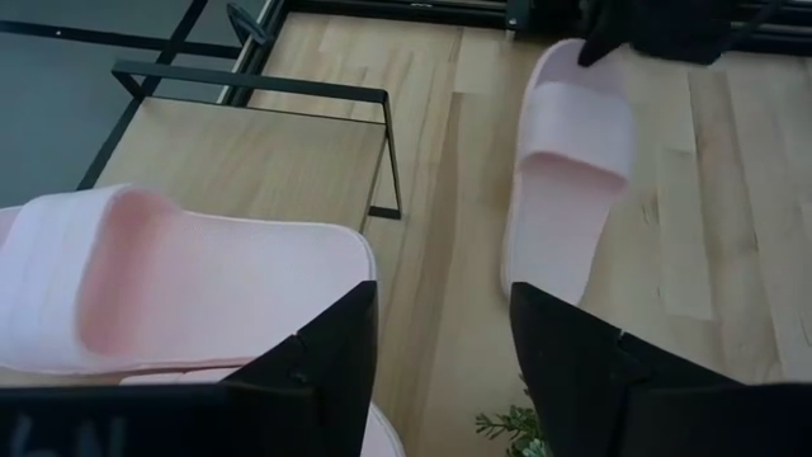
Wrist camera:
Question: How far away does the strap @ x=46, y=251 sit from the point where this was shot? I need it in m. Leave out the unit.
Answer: 0.214

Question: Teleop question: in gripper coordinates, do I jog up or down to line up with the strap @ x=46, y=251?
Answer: down

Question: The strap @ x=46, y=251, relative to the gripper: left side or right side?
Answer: left

